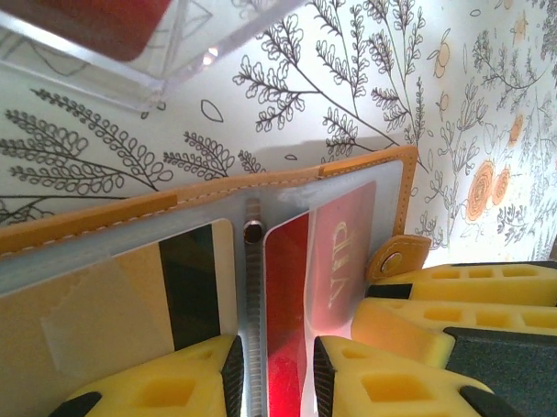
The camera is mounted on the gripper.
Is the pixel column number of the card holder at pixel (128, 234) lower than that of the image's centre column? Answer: yes
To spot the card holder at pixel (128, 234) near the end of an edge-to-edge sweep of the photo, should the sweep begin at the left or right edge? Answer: right
